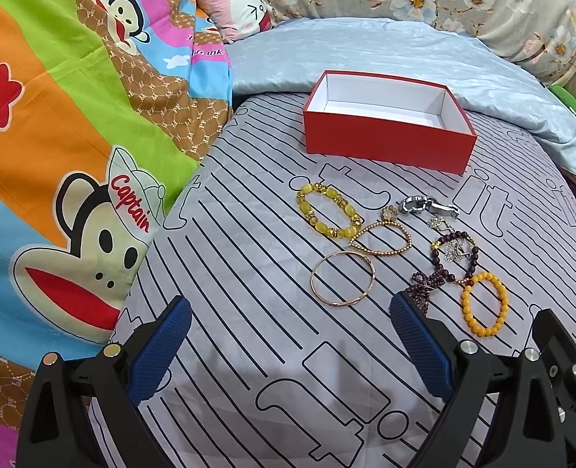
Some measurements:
Query: Compute the depth of the point at (185, 217) in camera coordinates.
1) 16 centimeters 2) 29 centimeters
Result: 2) 29 centimeters
Query: Depth to the point at (318, 284), please.
1) 34 centimeters 2) 23 centimeters
Result: 2) 23 centimeters
Query: hey which is further back, the point at (401, 29) or the point at (183, 112)
1) the point at (183, 112) 2) the point at (401, 29)
Result: 2) the point at (401, 29)
Query: The point at (85, 252) — depth?
1) 84 centimeters 2) 20 centimeters 3) 41 centimeters
Result: 2) 20 centimeters
Query: between the point at (248, 138) and the point at (339, 39) which is further from camera
1) the point at (248, 138) 2) the point at (339, 39)
Result: 2) the point at (339, 39)
Query: Taking depth into account, what's the distance between the point at (85, 252) and the point at (183, 112)?
1) 34 centimeters 2) 57 centimeters 3) 93 centimeters 4) 21 centimeters
Result: 1) 34 centimeters
